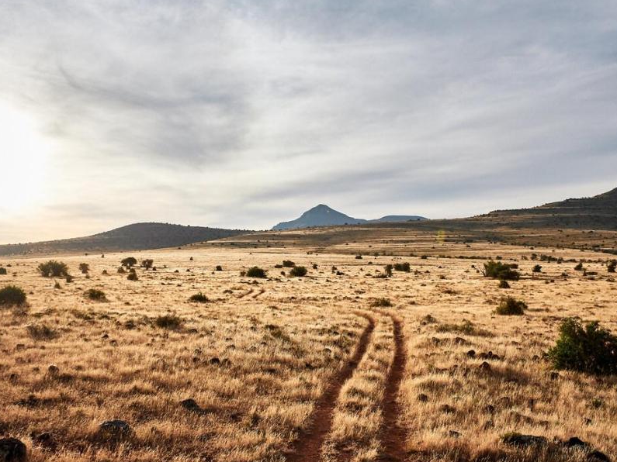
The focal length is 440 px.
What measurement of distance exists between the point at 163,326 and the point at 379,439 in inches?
571

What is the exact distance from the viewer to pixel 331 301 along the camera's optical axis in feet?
111

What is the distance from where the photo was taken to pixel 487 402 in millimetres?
12850

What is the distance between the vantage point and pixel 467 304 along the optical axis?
1329 inches

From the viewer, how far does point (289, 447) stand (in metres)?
9.77

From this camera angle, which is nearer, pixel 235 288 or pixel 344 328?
pixel 344 328

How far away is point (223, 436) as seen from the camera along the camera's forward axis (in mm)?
9990

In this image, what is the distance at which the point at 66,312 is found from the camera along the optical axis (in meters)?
24.6

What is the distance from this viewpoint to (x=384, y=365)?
16.9 meters

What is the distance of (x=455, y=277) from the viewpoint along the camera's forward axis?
56.0 m

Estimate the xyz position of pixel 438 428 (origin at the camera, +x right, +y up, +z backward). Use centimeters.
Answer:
(310, -475, -1087)

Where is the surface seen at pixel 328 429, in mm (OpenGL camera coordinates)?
(468, -4865, -10994)

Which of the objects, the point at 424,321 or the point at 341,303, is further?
the point at 341,303

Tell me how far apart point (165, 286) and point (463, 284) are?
30535 mm

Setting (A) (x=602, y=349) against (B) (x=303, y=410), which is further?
(A) (x=602, y=349)

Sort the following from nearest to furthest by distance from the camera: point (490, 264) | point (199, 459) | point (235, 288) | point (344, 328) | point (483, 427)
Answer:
point (199, 459)
point (483, 427)
point (344, 328)
point (235, 288)
point (490, 264)

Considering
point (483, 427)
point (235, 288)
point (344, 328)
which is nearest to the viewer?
point (483, 427)

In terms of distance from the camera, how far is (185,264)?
76.1 m

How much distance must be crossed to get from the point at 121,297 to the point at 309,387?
24.5 meters

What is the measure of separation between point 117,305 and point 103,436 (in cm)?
2144

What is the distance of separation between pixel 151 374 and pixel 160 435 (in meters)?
4.48

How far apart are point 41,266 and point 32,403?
53624mm

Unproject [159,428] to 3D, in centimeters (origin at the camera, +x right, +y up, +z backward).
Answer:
(-338, -446, -997)
